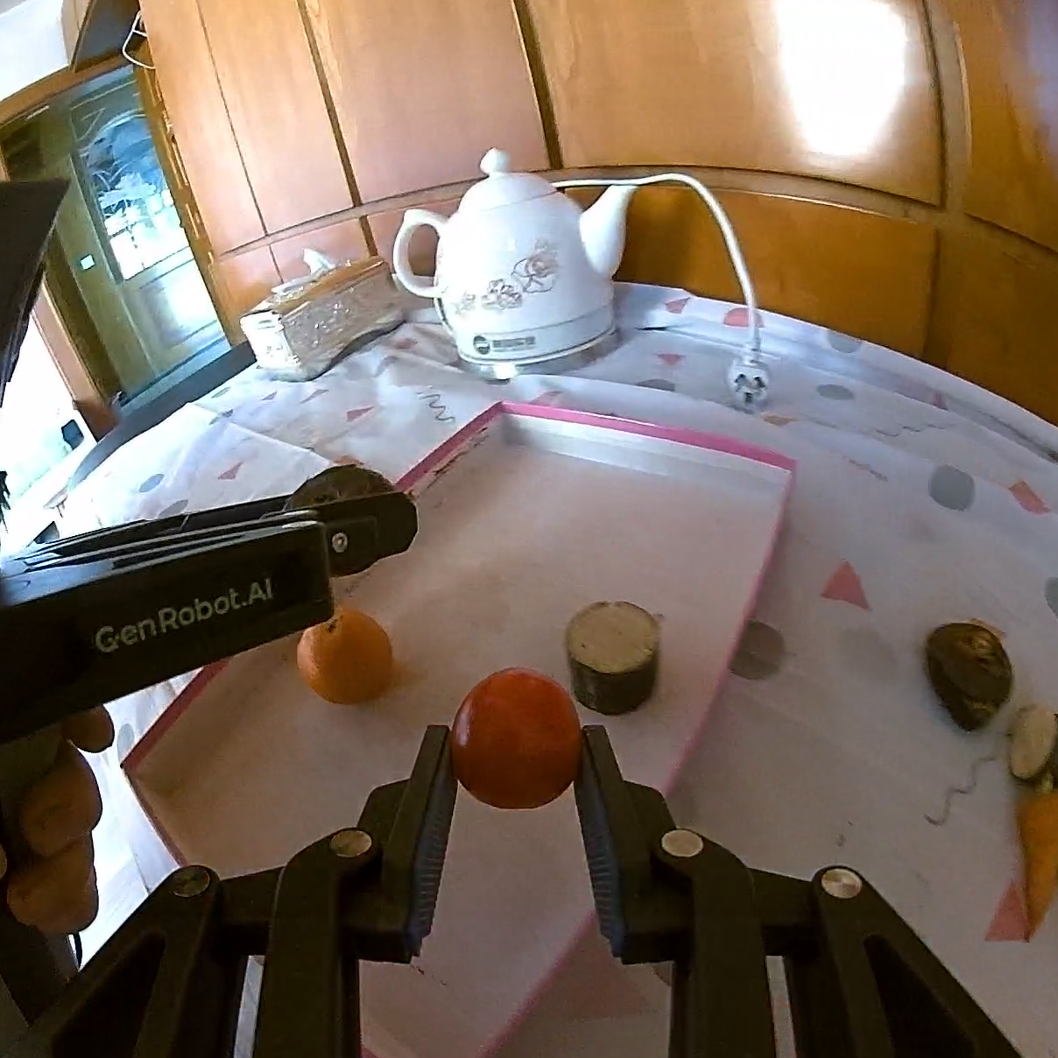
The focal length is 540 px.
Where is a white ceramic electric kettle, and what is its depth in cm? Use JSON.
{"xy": [523, 283], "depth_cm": 36.0}
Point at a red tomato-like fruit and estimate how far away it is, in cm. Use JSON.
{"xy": [518, 737], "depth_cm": 10.5}
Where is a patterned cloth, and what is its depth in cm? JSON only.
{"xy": [936, 501], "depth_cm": 23.9}
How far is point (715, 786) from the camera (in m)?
0.171
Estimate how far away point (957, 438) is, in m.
0.272
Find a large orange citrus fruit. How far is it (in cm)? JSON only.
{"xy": [342, 655], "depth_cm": 19.9}
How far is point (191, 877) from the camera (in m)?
0.065
